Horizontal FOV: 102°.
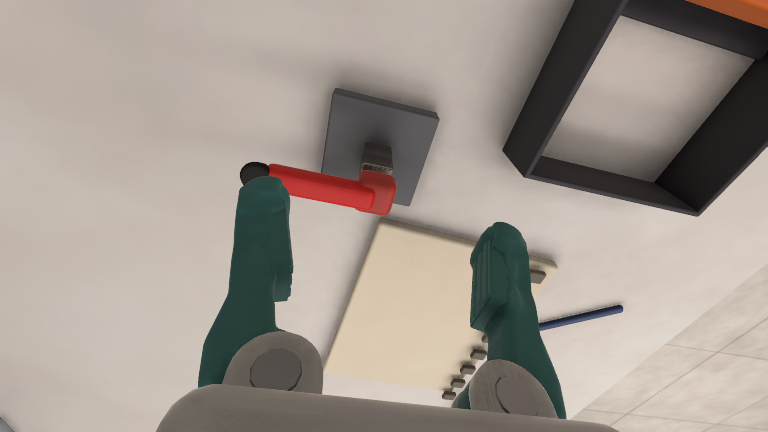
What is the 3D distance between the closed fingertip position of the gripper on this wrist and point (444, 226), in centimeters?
23.2

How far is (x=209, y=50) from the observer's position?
0.245m

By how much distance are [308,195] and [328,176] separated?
0.018m

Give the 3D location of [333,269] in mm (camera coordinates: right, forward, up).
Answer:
(-61, 380, -65)

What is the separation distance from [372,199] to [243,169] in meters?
0.084

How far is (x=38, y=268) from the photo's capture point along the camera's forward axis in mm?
373

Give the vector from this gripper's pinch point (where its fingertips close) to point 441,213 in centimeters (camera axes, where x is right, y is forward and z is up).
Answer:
(6.0, 21.3, 0.5)

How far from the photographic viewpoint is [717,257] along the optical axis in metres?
0.378

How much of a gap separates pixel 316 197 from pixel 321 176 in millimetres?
14

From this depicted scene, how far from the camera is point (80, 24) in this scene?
0.234 meters

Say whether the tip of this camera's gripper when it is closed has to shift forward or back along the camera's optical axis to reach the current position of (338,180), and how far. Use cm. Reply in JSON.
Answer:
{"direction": "forward", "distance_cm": 8.6}

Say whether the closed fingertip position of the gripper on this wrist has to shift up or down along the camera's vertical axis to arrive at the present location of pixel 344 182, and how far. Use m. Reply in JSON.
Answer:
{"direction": "up", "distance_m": 0.025}

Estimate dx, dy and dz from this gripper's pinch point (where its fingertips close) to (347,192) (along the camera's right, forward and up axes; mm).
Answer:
(-25, 86, 18)

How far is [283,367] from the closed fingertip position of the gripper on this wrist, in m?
0.071

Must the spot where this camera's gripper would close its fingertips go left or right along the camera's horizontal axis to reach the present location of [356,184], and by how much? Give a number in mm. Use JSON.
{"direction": "left", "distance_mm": 19}

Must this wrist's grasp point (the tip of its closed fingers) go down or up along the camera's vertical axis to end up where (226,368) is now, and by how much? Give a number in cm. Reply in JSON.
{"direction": "down", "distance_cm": 2.7}

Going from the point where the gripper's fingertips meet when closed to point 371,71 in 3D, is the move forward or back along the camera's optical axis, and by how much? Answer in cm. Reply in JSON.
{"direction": "forward", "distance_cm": 13.2}

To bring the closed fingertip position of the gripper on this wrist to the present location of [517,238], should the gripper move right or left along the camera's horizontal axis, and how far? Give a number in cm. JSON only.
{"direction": "right", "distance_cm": 4.7}

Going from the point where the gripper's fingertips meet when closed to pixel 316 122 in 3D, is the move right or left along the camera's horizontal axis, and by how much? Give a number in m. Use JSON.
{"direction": "left", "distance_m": 0.061}

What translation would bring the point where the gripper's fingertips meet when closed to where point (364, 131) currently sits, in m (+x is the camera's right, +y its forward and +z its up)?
(-0.017, 0.142, 0.074)
